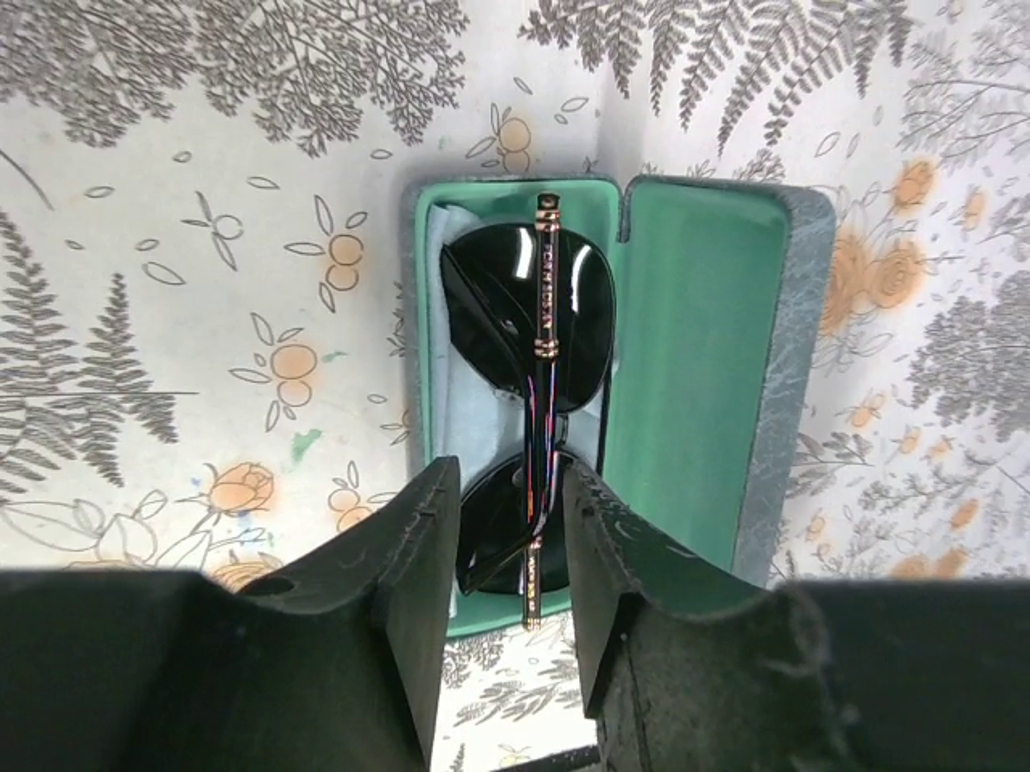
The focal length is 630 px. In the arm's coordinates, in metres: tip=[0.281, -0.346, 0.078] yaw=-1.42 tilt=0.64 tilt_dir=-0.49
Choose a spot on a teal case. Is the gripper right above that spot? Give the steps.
Teal case: pixel (720, 264)
Going straight down, the gripper lands at: (445, 402)
Error right in the image ~ 0.060 m
Error up in the image ~ 0.044 m
Image right, in the arm's axes = (cos(yaw), sin(yaw)) = (cos(-1.42), sin(-1.42)) = (0.150, -0.989)
Image up, in the arm's axes = (-sin(yaw), cos(yaw)) = (0.989, 0.150)
Move = error right * image right + error up * image up = 0.060 * (0.150, -0.989) + 0.044 * (0.989, 0.150) = (0.053, -0.053) m
Goal = tip + move = (0.281, -0.346) + (0.053, -0.053) = (0.334, -0.399) m
Distance to move = sqrt(0.053**2 + (-0.053)**2) = 0.075 m
Lined up (within 0.02 m)? 0.075 >= 0.02, so no
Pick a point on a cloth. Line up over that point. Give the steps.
Cloth: pixel (210, 160)
Going straight down, the gripper lands at: (445, 402)
Error right in the image ~ -0.055 m
Error up in the image ~ 0.069 m
Image right, in the arm's axes = (cos(yaw), sin(yaw)) = (cos(-1.42), sin(-1.42)) = (0.150, -0.989)
Image up, in the arm's axes = (-sin(yaw), cos(yaw)) = (0.989, 0.150)
Move = error right * image right + error up * image up = -0.055 * (0.150, -0.989) + 0.069 * (0.989, 0.150) = (0.060, 0.065) m
Goal = tip + move = (0.281, -0.346) + (0.060, 0.065) = (0.341, -0.281) m
Distance to move = sqrt(0.060**2 + 0.065**2) = 0.088 m
Lined up before moving (within 0.02 m)? 0.088 >= 0.02, so no
